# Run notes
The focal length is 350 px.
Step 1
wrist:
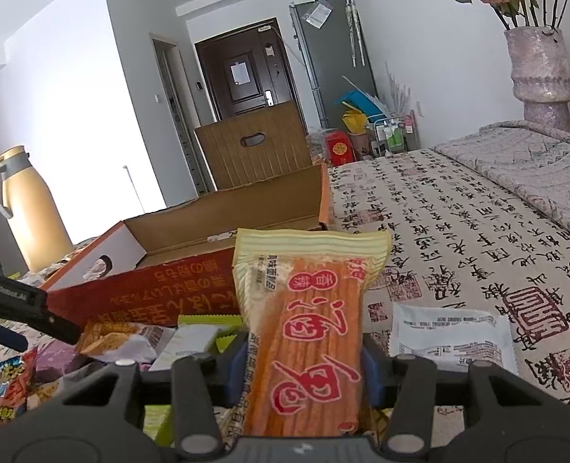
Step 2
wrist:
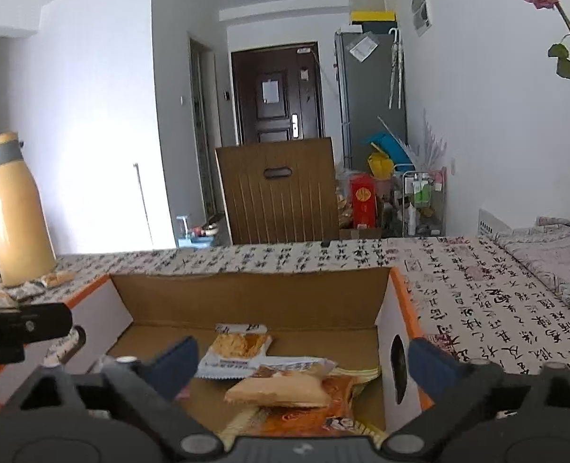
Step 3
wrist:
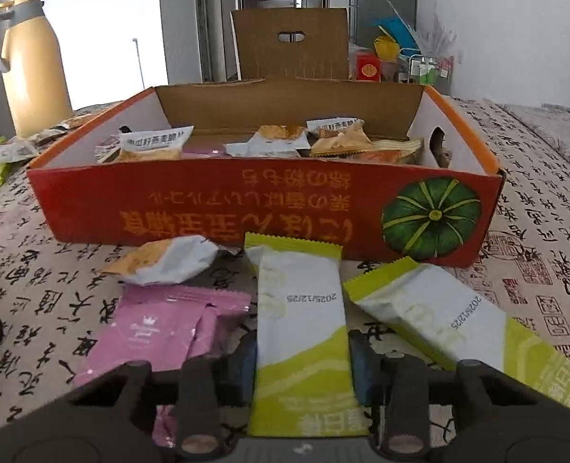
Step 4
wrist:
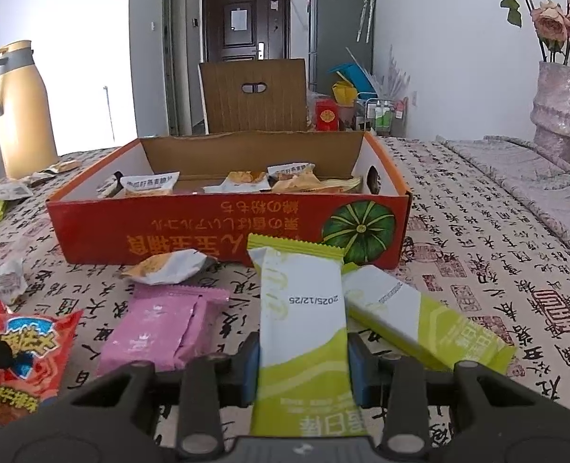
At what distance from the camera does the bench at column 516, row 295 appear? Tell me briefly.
24.9 cm from the camera.

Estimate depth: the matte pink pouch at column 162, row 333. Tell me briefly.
Depth: 19.9 cm.

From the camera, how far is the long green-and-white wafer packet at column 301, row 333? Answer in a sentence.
I'd say 13.4 cm.

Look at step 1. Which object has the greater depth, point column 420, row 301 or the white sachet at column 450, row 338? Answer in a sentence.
The farther one is point column 420, row 301.

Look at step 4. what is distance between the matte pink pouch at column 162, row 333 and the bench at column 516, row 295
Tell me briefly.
27.7 cm

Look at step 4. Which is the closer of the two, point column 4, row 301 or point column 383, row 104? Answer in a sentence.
It looks like point column 4, row 301 is nearer.

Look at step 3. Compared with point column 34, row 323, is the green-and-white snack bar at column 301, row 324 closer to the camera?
yes

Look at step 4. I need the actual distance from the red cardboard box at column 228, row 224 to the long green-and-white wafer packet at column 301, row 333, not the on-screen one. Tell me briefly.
roughly 15.6 cm

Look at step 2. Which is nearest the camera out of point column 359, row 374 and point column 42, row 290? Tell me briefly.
point column 359, row 374

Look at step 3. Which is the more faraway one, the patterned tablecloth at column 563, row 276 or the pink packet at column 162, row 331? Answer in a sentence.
The patterned tablecloth is further away.

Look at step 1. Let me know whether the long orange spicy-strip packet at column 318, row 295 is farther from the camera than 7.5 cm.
yes

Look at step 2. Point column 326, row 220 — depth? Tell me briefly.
About 118.8 cm from the camera.

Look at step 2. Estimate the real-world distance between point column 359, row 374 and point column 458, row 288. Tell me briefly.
Estimated: 21.7 cm.

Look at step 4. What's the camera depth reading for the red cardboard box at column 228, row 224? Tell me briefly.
Roughly 27.5 cm from the viewpoint.

